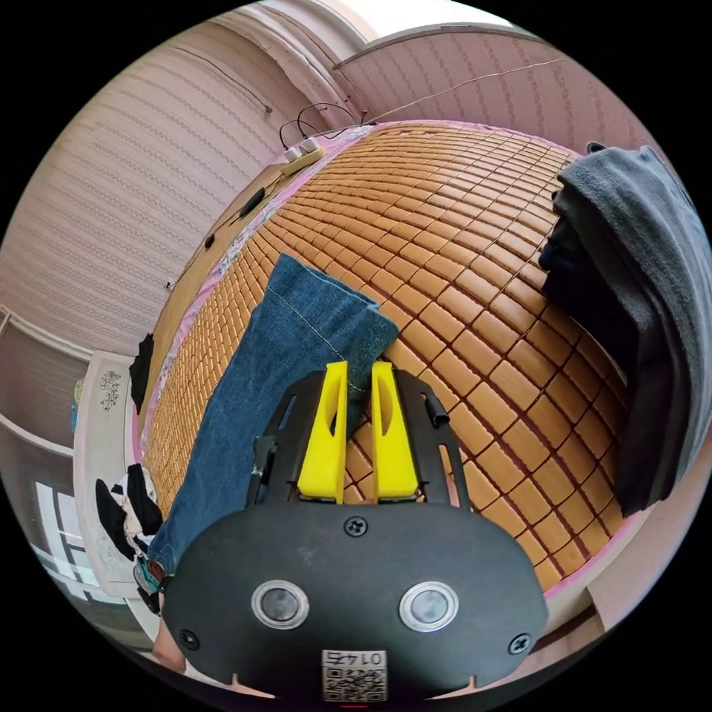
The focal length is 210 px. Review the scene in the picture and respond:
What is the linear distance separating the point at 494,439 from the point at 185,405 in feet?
2.034

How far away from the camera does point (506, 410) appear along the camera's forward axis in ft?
0.420

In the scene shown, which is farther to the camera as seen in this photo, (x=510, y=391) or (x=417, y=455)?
(x=510, y=391)

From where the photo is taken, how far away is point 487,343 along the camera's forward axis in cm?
14.8

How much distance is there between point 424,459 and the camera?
0.066 m

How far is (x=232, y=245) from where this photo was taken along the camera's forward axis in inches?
22.38

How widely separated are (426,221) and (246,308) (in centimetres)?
33.7

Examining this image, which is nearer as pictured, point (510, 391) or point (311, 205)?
point (510, 391)

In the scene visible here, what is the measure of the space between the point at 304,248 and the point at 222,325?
25.0 centimetres

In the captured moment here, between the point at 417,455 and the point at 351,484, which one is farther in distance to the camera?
the point at 351,484

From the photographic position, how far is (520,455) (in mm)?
114

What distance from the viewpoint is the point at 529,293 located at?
13.7cm

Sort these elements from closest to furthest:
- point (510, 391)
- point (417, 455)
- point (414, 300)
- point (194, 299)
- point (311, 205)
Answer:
point (417, 455)
point (510, 391)
point (414, 300)
point (311, 205)
point (194, 299)

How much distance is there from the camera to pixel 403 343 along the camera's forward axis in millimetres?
184

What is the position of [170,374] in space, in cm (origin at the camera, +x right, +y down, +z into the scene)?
(-67.2, 3.7, 57.6)

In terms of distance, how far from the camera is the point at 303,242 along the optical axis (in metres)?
0.323

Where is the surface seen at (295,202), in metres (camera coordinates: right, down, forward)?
(-0.154, -0.408, 0.419)

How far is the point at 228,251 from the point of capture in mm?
572

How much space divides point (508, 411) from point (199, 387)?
1.756 ft

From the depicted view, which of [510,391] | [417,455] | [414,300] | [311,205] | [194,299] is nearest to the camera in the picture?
[417,455]

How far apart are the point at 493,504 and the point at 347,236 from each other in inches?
13.62

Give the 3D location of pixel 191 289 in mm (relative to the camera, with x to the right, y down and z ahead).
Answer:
(-734, -333, 721)

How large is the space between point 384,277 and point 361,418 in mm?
150
